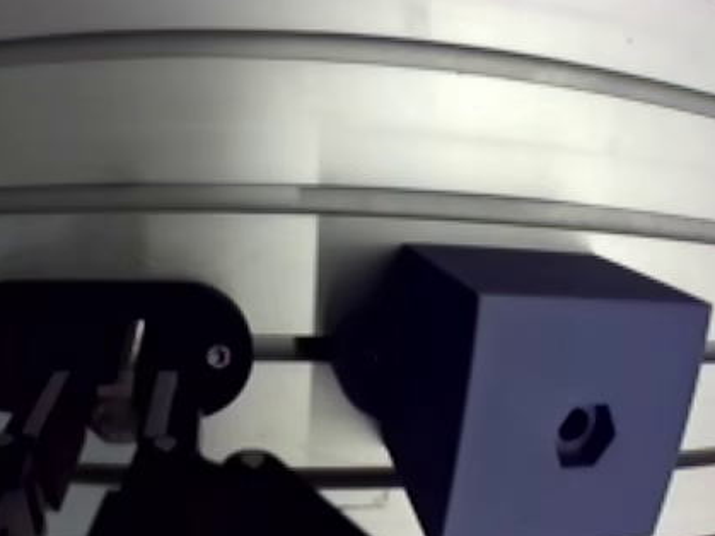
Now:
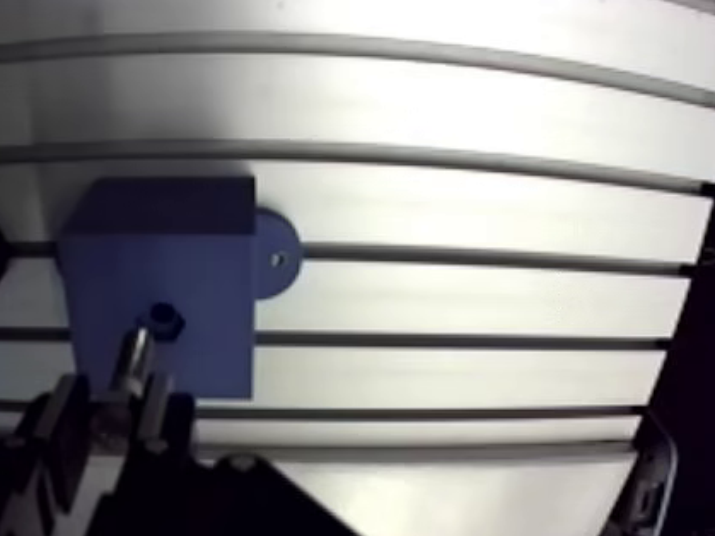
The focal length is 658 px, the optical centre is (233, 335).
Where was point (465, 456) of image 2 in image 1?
out of view
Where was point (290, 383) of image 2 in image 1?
hidden
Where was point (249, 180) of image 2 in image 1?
[597, 256]
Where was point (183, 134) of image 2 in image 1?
[521, 190]
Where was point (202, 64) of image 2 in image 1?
[548, 99]
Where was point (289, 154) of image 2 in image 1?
[625, 229]
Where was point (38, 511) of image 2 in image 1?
on the gripper
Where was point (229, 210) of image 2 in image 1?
[631, 283]
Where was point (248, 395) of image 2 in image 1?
[648, 533]
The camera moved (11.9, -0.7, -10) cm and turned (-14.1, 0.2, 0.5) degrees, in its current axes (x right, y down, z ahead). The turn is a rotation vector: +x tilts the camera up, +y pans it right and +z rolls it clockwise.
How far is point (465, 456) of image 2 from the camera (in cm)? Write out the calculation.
Same point in image 1: out of view, so can't triangulate
Depth ~ 37.4 cm
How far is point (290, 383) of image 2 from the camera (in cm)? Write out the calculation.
Same point in image 1: hidden, so can't triangulate
Depth ~ 35.5 cm
